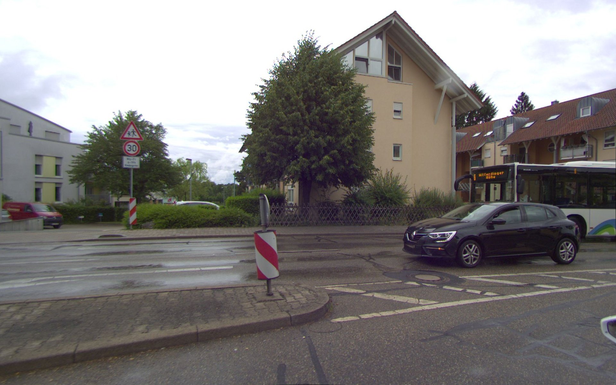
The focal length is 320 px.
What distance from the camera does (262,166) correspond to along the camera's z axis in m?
14.9

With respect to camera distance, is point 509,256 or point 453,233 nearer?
point 453,233

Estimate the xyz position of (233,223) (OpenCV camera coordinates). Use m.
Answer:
(-3.37, 1.20, 13.88)

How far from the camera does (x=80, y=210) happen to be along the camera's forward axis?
33.2m

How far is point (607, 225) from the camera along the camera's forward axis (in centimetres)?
1197

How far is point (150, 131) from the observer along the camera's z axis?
114 ft

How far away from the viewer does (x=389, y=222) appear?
15.8 metres

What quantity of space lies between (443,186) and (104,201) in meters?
42.1

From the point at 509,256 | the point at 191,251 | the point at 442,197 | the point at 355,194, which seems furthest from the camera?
the point at 442,197

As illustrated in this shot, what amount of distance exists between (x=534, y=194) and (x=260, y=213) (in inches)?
432

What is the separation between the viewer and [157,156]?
115 ft

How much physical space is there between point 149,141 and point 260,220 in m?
25.3

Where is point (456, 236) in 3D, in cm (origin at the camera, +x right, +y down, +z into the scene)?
(322, 88, 699)

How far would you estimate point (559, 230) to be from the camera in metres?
7.59

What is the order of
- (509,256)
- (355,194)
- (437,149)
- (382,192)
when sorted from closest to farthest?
(509,256) → (355,194) → (382,192) → (437,149)

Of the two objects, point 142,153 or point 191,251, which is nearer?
point 191,251

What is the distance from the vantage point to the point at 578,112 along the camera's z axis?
33.6 meters

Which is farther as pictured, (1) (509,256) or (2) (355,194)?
(2) (355,194)

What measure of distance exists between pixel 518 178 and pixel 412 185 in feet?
37.4

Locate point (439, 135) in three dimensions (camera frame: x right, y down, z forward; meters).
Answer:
(9.69, -4.26, 23.63)

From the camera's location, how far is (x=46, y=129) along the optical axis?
36.7m

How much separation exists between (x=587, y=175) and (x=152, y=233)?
16105 mm

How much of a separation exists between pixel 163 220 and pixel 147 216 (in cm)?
84
